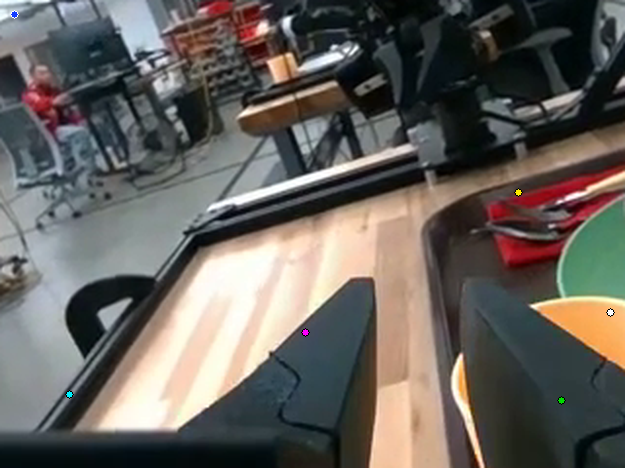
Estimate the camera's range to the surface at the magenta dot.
0.083m

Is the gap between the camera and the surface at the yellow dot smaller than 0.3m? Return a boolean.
false

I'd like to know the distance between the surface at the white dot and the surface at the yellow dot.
0.352m

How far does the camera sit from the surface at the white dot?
0.252m

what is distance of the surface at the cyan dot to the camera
0.550m

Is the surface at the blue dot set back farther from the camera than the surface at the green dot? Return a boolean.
true

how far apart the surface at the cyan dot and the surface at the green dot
0.547m

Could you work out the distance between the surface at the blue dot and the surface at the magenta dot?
5.678m

